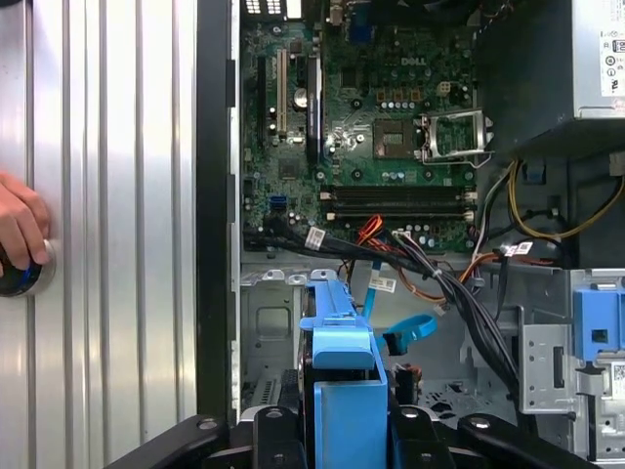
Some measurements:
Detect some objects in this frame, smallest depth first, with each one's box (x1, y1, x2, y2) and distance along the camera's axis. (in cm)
- metal power supply: [478, 0, 625, 157], 29.5 cm
- black cable bundle: [250, 217, 537, 434], 30.2 cm
- green motherboard: [242, 23, 475, 252], 40.7 cm

